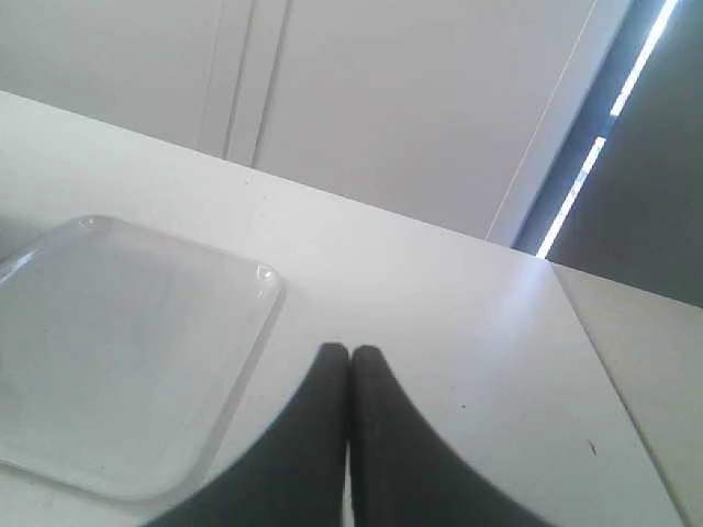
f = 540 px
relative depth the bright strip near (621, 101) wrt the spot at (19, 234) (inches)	8.6
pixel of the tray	(122, 351)
